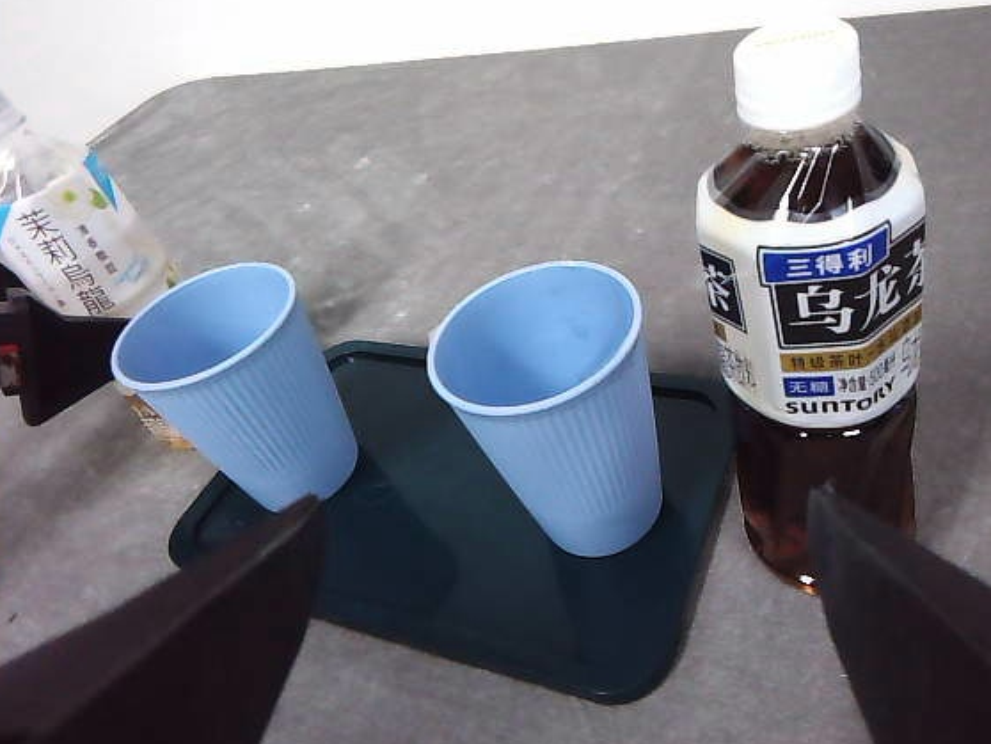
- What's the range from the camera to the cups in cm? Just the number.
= 32.9
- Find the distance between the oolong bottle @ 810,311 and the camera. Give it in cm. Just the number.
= 21.8
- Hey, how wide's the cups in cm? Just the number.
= 7.2
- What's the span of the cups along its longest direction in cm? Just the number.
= 11.9
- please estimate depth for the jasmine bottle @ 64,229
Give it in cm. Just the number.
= 35.4
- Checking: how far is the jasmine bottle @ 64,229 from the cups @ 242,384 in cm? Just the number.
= 11.3
